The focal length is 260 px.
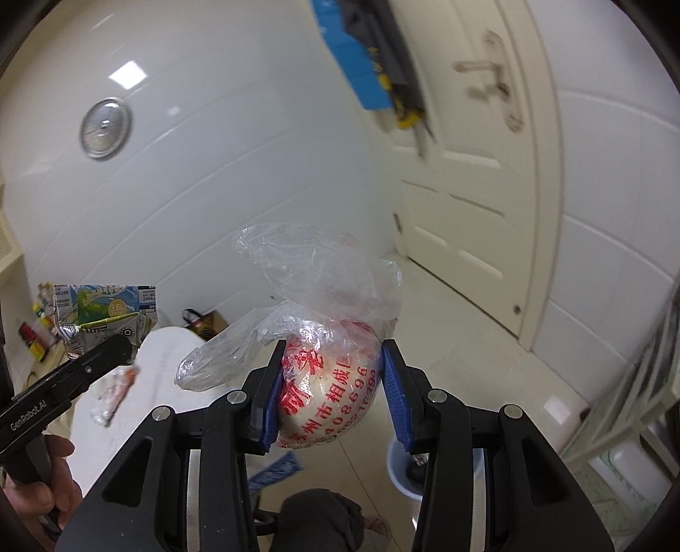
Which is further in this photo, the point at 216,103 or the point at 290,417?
the point at 216,103

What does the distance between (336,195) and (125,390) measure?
1.205 meters

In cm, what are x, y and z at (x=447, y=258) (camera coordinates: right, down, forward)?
(51.8, -9.7, 110.8)

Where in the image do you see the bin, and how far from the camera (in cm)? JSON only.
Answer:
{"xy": [399, 467], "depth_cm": 54.7}

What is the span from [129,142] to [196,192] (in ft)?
1.460

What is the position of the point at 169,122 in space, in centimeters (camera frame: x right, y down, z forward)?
(-72.0, -69.1, 82.7)

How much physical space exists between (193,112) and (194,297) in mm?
920

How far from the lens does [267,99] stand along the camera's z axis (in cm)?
94.6

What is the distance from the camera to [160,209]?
99.2 centimetres

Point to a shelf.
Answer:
(637,402)

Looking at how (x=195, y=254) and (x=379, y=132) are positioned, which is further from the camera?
(x=195, y=254)

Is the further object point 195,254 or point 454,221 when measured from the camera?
point 195,254

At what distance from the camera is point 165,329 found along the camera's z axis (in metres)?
0.501

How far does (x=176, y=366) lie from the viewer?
384mm

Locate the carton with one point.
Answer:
(100, 310)

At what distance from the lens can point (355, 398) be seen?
0.277 feet

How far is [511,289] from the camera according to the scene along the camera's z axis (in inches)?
30.88

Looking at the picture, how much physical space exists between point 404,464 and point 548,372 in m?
0.634

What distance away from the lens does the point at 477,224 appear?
79.6 centimetres

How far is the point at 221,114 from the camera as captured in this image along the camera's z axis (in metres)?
0.906
